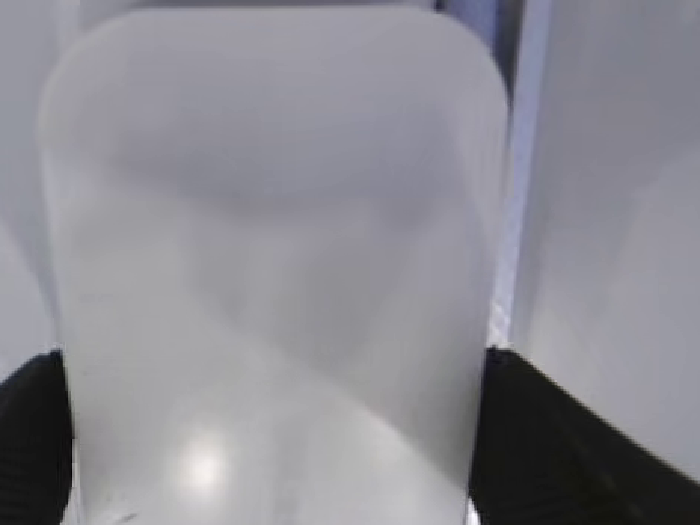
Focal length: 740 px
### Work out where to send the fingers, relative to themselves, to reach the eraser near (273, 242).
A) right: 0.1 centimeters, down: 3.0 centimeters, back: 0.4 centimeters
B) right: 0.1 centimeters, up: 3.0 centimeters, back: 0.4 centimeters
B

